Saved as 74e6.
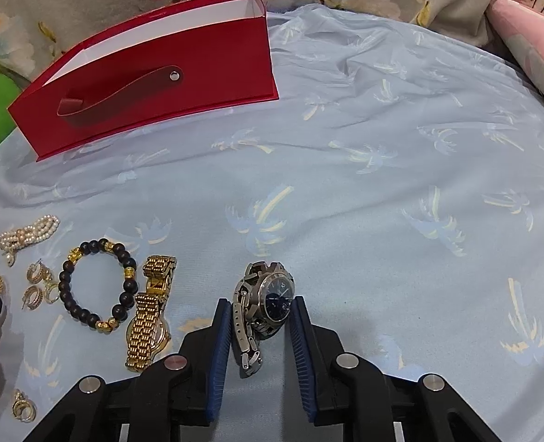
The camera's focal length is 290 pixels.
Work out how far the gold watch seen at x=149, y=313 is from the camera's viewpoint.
0.125 meters.

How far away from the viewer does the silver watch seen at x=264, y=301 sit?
0.109 meters.

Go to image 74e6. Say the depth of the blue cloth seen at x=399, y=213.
0.160 meters.

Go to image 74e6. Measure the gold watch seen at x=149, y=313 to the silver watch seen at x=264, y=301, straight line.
0.060 meters.

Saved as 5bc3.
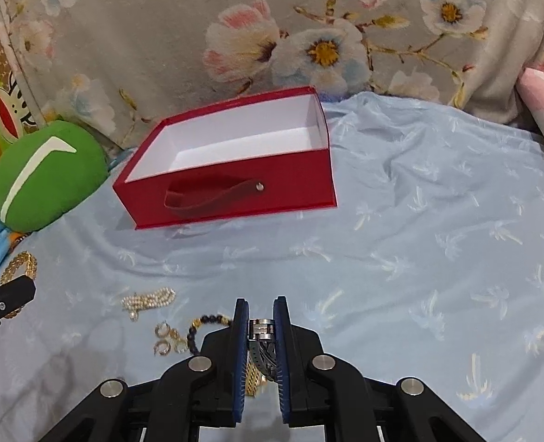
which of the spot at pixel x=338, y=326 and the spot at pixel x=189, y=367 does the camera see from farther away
The spot at pixel x=338, y=326.

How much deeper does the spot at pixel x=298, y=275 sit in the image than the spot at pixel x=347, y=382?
0.240 meters.

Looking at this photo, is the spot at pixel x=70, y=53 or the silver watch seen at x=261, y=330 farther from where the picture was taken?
The spot at pixel x=70, y=53.

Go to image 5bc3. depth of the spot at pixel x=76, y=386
0.223 meters.

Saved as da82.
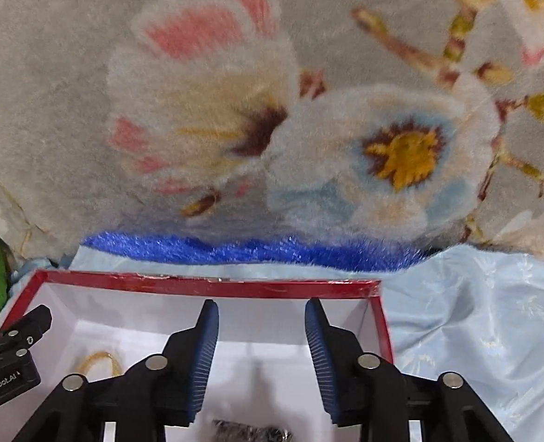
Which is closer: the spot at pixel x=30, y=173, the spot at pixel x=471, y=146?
The spot at pixel x=471, y=146.

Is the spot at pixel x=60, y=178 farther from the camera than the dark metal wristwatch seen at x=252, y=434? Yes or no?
Yes.

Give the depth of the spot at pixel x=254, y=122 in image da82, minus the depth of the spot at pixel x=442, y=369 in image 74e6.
0.114 meters.

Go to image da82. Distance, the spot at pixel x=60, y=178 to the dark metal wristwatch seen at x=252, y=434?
0.329 meters.

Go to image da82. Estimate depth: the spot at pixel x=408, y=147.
0.207 meters.

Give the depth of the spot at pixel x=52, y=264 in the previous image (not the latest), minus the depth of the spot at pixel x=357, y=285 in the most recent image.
0.234 meters.

